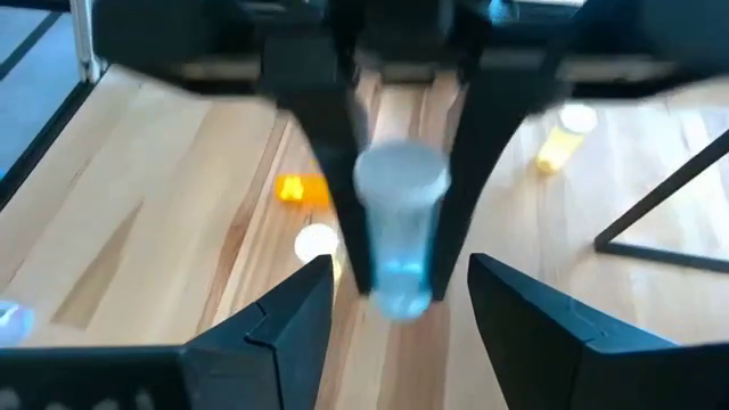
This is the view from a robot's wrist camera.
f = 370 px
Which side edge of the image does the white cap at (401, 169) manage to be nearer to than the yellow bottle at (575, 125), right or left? left
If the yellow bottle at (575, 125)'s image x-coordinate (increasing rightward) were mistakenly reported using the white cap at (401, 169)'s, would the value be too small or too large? too small
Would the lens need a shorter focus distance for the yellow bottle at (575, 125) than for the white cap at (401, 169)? no
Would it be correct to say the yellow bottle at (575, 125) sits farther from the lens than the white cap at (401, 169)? yes
